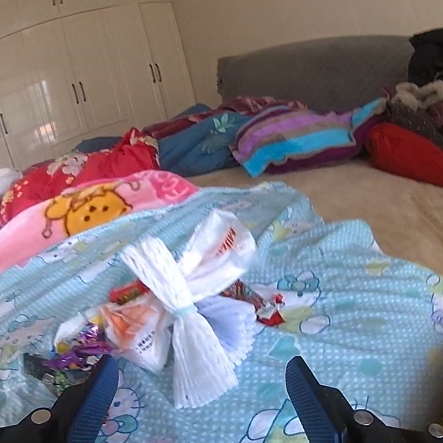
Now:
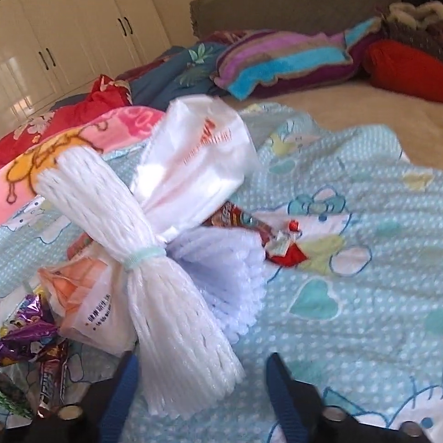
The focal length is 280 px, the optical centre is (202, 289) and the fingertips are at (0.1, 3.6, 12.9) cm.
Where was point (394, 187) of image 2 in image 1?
[357, 272]
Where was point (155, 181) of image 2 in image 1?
[194, 264]
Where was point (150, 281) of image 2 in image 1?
[189, 326]
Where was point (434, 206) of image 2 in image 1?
[384, 287]
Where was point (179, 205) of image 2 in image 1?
[207, 281]
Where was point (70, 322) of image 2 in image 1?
[127, 345]
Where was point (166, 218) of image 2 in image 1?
[198, 288]
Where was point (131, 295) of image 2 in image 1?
[176, 333]
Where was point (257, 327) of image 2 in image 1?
[247, 361]
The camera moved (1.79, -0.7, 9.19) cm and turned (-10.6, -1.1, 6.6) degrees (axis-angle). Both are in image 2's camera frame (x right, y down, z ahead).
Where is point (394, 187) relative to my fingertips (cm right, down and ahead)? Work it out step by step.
Same point in image 1: (357, 272)
Lens distortion: too large to triangulate
Estimated depth ≈ 18.0 cm
Right of the camera ≈ 16.0 cm
Down from the camera ≈ -8.5 cm
Offset = (right, down, depth) - fingertips = (16.0, -8.5, 18.0) - (0.1, 3.6, 12.9) = (15.9, -12.1, 5.1) cm
Between the fingers? no
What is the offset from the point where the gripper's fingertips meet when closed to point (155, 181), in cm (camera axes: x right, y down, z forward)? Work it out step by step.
Same point in image 1: (194, 264)
Lens distortion: too large to triangulate
Estimated depth ≈ 14.2 cm
Right of the camera ≈ -2.5 cm
Down from the camera ≈ -5.9 cm
Offset = (right, down, depth) - fingertips = (-2.5, -5.9, 14.2) - (0.1, 3.6, 12.9) = (-2.6, -9.5, 1.3) cm
Between the fingers? no
